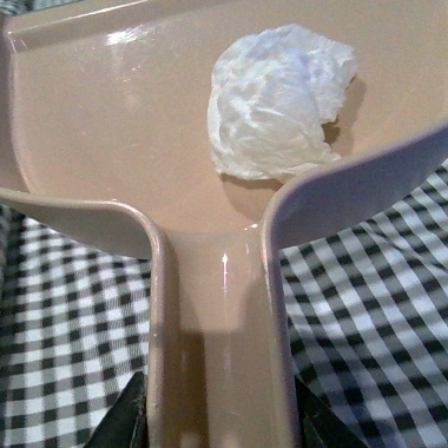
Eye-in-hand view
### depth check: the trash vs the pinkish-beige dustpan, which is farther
The pinkish-beige dustpan

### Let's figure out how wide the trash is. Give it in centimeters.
4.4 cm

